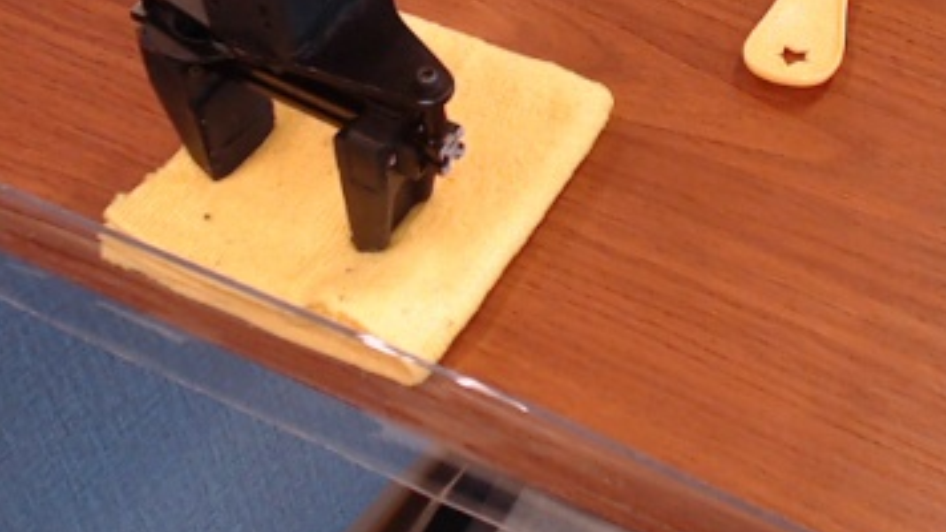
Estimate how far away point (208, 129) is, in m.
0.439
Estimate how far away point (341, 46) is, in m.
0.397
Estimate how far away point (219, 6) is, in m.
0.395
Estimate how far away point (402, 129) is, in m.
0.399
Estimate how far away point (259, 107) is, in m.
0.456
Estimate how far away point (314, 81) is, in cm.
41.4
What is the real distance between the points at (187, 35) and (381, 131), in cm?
6.6
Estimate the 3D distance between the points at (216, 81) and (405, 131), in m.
0.067
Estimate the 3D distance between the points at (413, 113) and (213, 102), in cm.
6.9
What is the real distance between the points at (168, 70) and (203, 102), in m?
0.014
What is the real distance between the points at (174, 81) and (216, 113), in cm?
1.8
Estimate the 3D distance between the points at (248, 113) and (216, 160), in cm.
1.6
